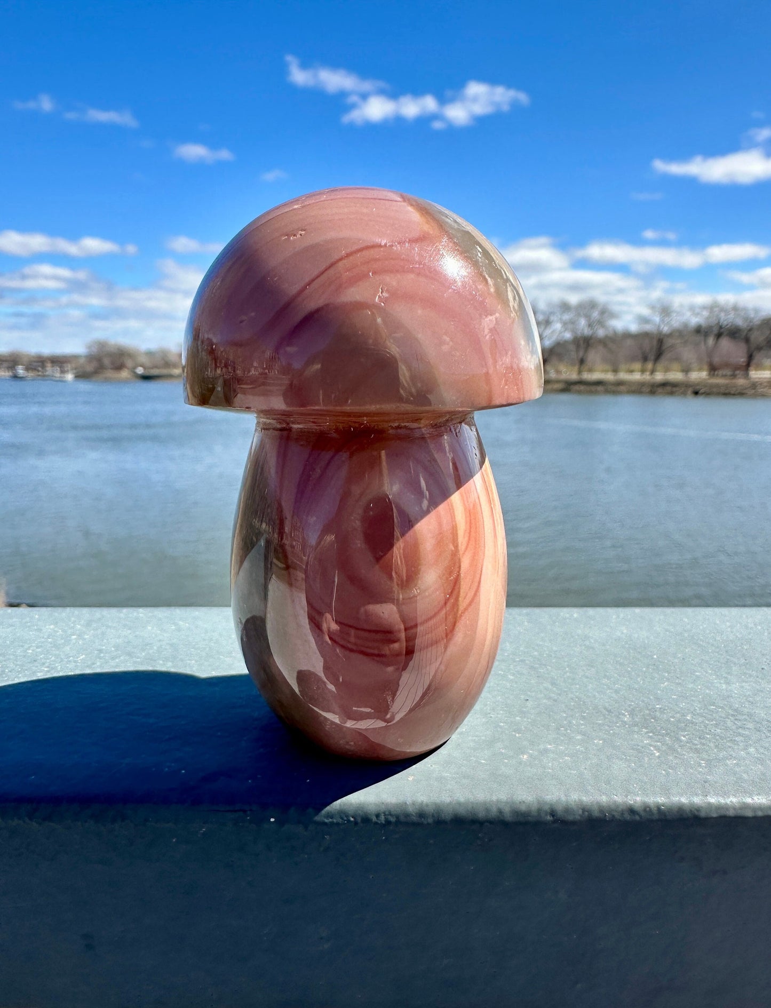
the carved stone mushroom at (366, 458) longest dimension: 9.0 cm.
the mushroom cap at (360, 314) span: 5.1 cm.
lens-to-carved stone mushroom at (366, 458) distance: 15.6 cm.
